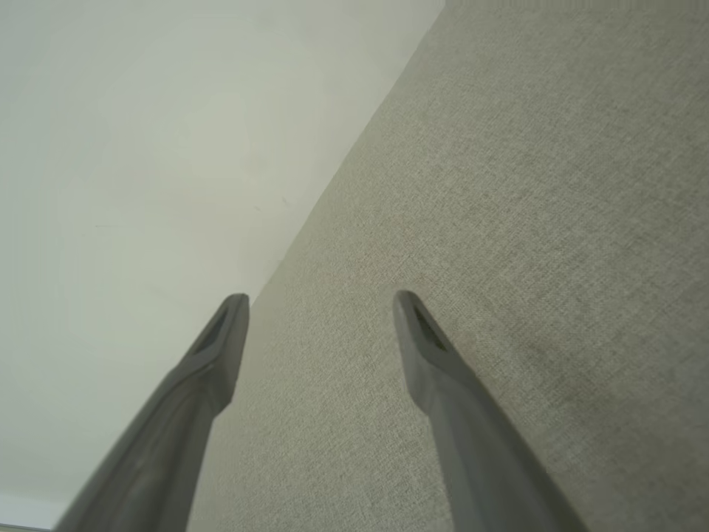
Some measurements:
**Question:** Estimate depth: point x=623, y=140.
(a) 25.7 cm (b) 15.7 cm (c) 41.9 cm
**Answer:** (b) 15.7 cm

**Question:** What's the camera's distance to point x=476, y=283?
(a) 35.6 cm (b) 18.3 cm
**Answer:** (b) 18.3 cm

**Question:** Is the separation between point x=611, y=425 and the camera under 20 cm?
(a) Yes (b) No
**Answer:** (a) Yes

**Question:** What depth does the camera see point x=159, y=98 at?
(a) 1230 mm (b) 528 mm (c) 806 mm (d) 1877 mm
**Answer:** (b) 528 mm

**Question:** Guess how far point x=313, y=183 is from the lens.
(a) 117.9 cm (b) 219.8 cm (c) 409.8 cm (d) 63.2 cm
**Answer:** (d) 63.2 cm

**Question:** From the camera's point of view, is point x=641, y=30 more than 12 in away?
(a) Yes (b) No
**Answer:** (b) No

